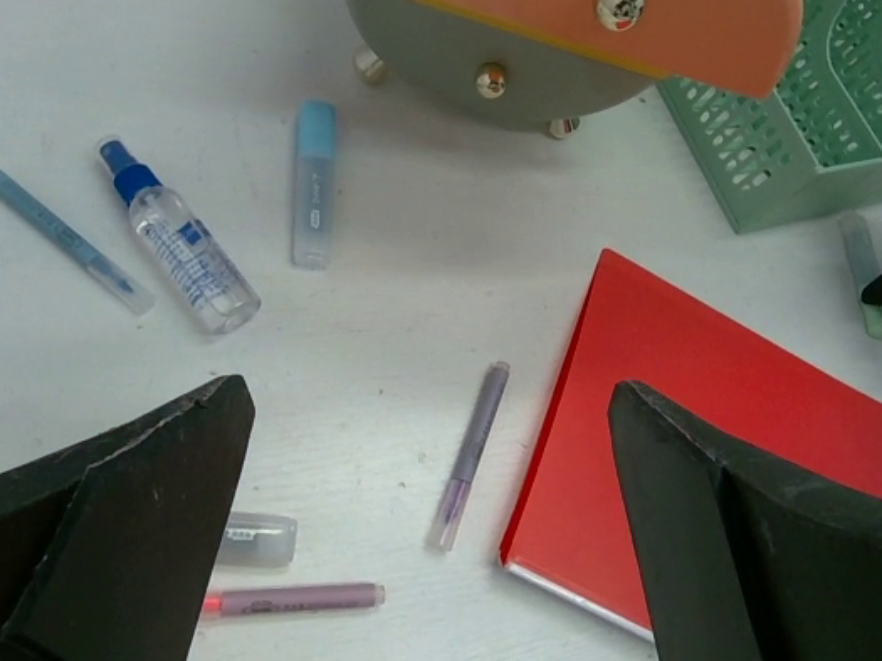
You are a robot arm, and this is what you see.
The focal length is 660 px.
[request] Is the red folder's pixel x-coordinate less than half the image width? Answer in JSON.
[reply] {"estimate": "no"}
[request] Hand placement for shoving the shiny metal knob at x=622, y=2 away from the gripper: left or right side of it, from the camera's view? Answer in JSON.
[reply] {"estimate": "left"}
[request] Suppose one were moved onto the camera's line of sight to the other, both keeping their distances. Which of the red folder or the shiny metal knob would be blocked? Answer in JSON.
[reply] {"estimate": "the red folder"}
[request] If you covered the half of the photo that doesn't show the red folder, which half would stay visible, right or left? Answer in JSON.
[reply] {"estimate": "right"}
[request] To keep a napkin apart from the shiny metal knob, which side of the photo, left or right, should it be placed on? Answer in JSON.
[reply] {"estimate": "left"}
